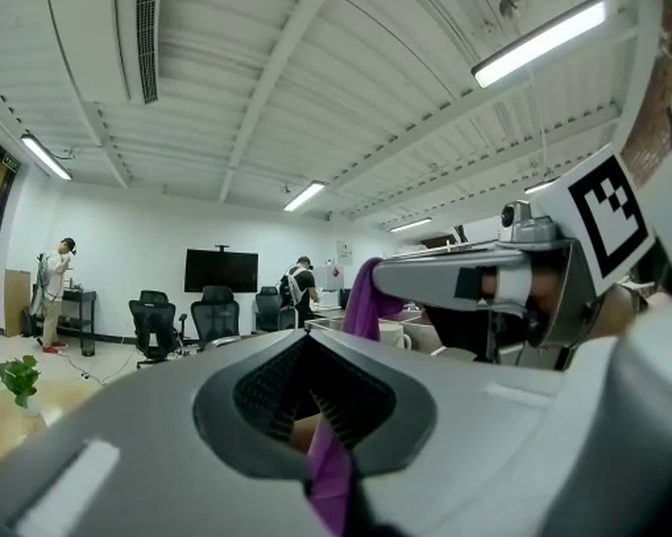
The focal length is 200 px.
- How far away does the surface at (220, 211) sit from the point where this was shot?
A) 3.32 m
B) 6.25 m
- A)
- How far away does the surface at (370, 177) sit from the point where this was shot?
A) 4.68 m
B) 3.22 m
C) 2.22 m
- B)
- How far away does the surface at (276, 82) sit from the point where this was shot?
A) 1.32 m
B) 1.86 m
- A)
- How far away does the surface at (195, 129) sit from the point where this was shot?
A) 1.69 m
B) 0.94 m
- A)
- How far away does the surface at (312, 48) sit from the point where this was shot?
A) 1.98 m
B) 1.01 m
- B)
